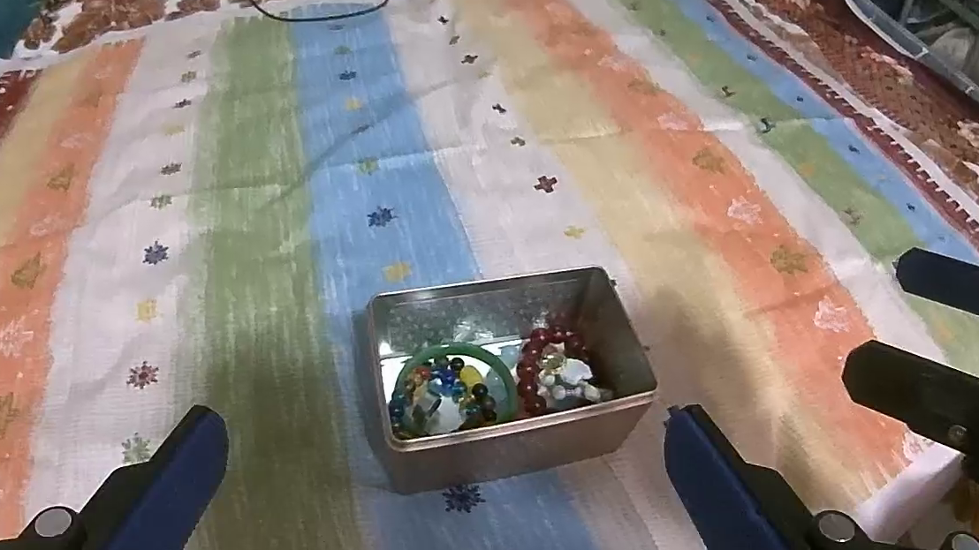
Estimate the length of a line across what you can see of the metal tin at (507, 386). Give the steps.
Real span ≈ 10.9 cm
Edges: (491, 280), (521, 472)
Span in the image = √((521 - 491)² + (472 - 280)²) = 194 px
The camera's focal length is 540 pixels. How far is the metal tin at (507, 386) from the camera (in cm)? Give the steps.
Depth = focal length · real span / span in the image = 540 · 10.9 / 194 = 30.3 cm
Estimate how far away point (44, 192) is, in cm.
43.6
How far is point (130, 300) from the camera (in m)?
0.356
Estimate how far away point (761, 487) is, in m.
0.075
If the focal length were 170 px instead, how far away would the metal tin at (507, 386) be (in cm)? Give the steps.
Depth = focal length · real span / span in the image = 170 · 10.9 / 194 = 9.6 cm
